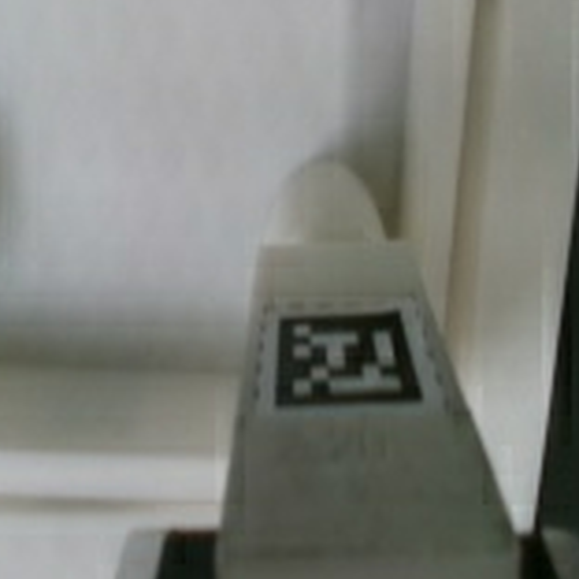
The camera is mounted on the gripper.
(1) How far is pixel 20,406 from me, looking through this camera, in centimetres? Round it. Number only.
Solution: 15
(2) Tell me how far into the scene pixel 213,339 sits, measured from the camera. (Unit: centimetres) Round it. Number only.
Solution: 16
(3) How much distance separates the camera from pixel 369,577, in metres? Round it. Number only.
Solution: 0.06
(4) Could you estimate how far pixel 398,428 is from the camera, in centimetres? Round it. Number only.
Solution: 7
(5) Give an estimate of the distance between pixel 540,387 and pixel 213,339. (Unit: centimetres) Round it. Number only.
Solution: 8
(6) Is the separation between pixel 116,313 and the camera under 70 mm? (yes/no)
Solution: No.
